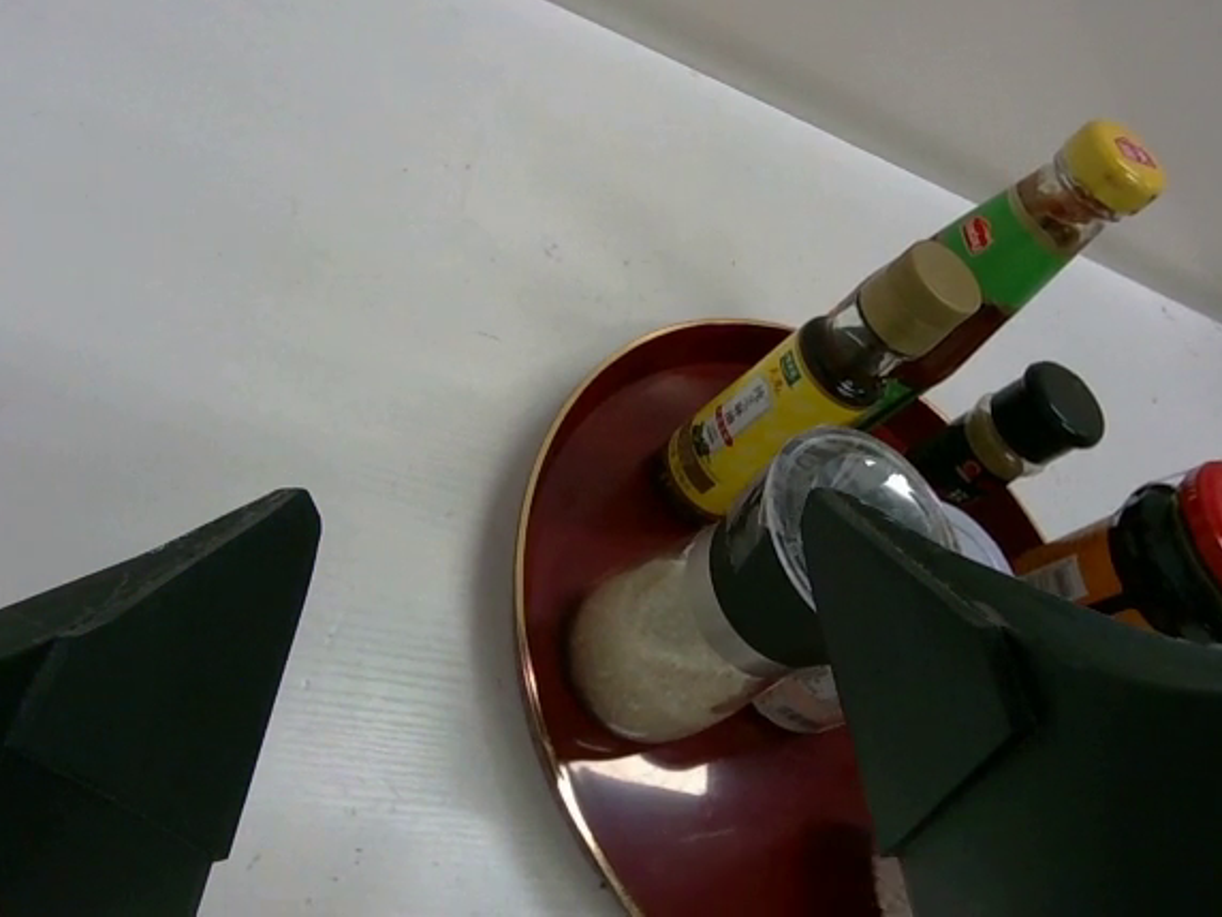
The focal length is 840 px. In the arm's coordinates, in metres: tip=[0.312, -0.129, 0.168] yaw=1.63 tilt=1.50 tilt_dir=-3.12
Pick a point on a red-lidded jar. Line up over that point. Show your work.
Red-lidded jar: pixel (1184, 563)
Going straight down, the gripper lands at: (348, 721)
Error right in the picture: about 0.258 m
Error up in the picture: about 0.053 m
Picture right, in the arm's axes = (cos(yaw), sin(yaw)) = (cos(1.63), sin(1.63)) = (-0.059, 0.998)
Picture up, in the arm's axes = (-sin(yaw), cos(yaw)) = (-0.998, -0.059)
Move = error right * picture right + error up * picture up = 0.258 * (-0.059, 0.998) + 0.053 * (-0.998, -0.059) = (-0.068, 0.254) m
New position = tip + move = (0.312, -0.129) + (-0.068, 0.254) = (0.244, 0.125) m
Distance to move = sqrt((-0.068)^2 + 0.254^2) = 0.263 m
Lined up before the move (within 0.02 m)? 0.263 >= 0.02, so no
